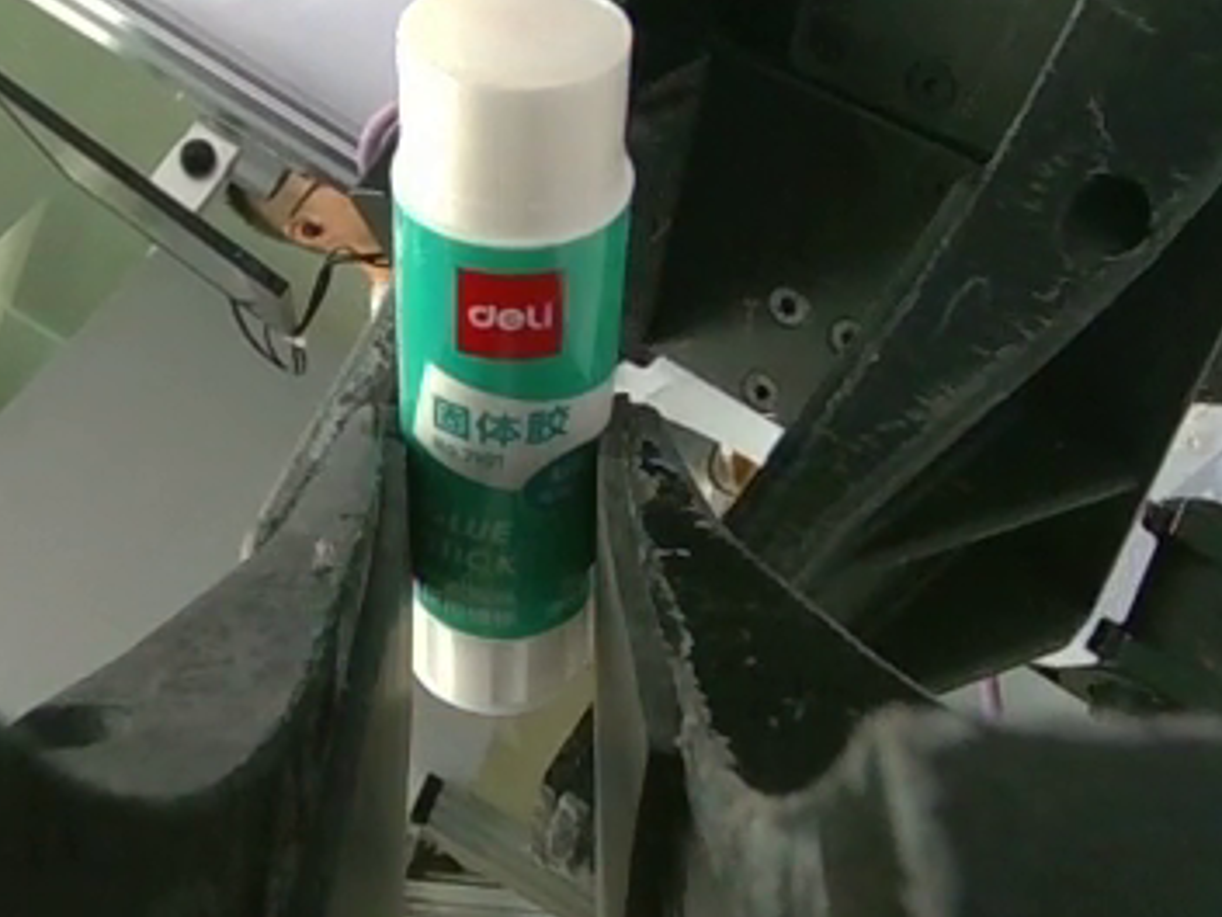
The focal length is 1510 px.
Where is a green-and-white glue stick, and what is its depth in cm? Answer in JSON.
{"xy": [515, 43], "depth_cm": 11.1}
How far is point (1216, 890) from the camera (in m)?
0.031
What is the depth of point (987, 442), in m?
0.163
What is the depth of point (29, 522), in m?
2.421
